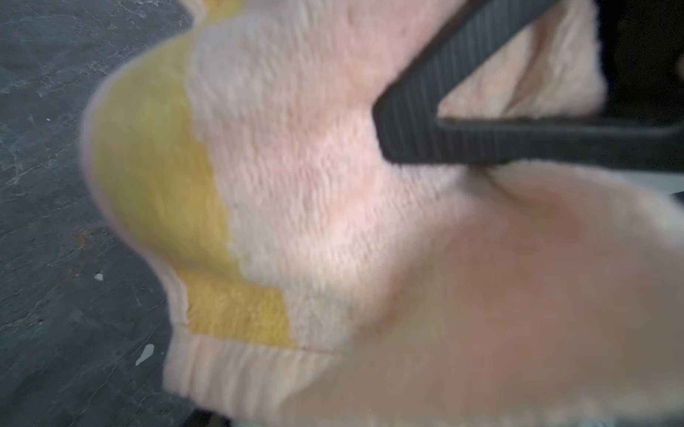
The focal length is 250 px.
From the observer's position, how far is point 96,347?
0.139 m

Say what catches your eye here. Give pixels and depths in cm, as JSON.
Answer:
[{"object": "cloth", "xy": [314, 182], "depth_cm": 5.5}]

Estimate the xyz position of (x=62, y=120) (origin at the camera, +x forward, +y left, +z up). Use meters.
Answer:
(0.182, 0.208, 0.065)

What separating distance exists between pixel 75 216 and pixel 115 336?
3.16 inches

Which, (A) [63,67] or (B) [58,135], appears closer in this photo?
(B) [58,135]

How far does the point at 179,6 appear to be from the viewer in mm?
273

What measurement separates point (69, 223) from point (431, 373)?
0.224 meters

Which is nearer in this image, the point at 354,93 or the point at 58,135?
the point at 354,93

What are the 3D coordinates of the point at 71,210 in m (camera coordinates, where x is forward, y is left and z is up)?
(0.161, 0.179, 0.002)

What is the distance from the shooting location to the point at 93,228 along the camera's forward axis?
0.162 metres

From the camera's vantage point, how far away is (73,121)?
18.5 centimetres

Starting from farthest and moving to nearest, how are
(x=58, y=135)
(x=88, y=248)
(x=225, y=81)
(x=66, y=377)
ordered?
(x=58, y=135), (x=88, y=248), (x=66, y=377), (x=225, y=81)

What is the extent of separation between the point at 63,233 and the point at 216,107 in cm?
18.8

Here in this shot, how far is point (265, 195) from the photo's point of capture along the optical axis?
2.10 inches

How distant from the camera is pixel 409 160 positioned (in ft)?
0.204

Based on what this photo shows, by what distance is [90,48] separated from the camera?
8.43 inches

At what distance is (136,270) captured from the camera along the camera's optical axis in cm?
16.1

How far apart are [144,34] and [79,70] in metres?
0.069
